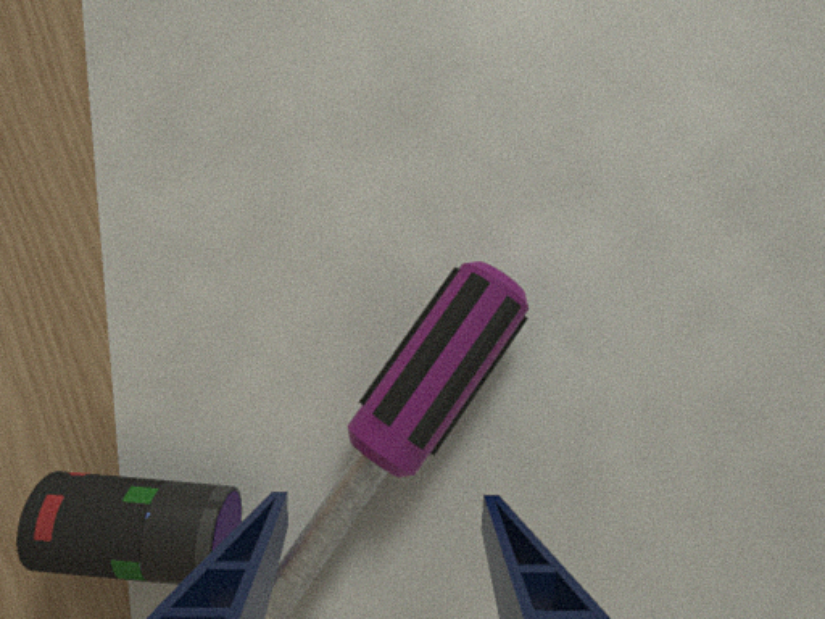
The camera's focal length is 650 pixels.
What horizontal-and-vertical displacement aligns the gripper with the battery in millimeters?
The planar move that aligns the end effector with the battery is 66 millimeters left and 21 millimeters down.
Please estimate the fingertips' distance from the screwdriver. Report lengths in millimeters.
The distance separating the screwdriver from the fingertips is 40 millimeters.
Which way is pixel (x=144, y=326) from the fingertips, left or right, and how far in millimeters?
Laterally, pixel (x=144, y=326) lies away from the gripper tips by 74 millimeters left.
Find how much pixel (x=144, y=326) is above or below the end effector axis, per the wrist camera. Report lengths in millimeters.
In tool coordinates, the vertical delta from the gripper's pointing axis to pixel (x=144, y=326) is 20 millimeters up.
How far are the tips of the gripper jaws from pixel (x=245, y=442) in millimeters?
The distance separating pixel (x=245, y=442) from the fingertips is 74 millimeters.
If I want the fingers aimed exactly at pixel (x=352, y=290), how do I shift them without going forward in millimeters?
Lining up the fingers on pixel (x=352, y=290) means moving them 11 millimeters left and 30 millimeters up.
